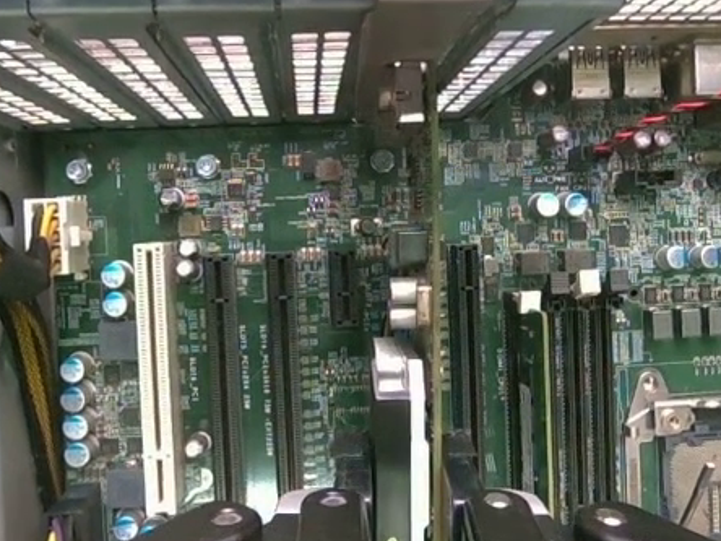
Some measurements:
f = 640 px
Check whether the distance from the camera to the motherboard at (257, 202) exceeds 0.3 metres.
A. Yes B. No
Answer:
B
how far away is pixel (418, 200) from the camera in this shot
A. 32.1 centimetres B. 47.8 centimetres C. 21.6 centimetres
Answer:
C
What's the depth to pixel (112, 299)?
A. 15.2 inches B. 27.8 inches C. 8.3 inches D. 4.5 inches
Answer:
C
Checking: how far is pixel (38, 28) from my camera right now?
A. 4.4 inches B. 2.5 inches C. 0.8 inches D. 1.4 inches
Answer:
A
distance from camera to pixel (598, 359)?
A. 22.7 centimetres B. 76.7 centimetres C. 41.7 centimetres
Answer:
A
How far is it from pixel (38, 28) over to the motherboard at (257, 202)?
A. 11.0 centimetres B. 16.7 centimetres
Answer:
A
